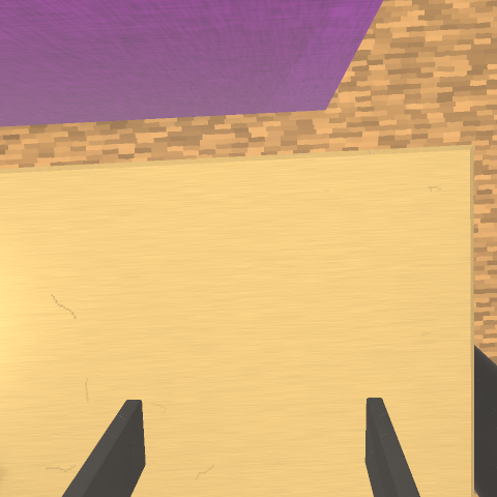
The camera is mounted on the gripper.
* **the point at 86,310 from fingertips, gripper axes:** left 7 cm / up 2 cm / forward 6 cm
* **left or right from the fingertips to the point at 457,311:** right
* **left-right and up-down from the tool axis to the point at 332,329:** right 3 cm / up 1 cm
